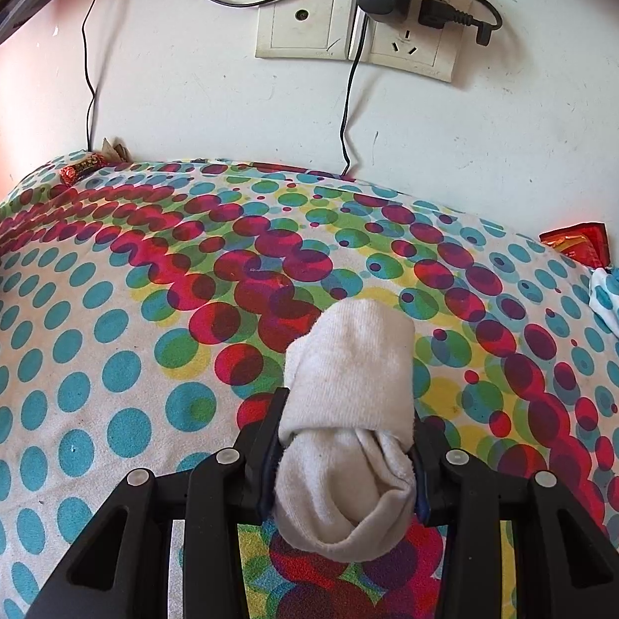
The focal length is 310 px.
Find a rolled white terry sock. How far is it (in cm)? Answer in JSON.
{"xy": [352, 407], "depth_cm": 7.9}
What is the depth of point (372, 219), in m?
0.23
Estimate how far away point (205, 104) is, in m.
0.23
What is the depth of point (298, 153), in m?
0.26
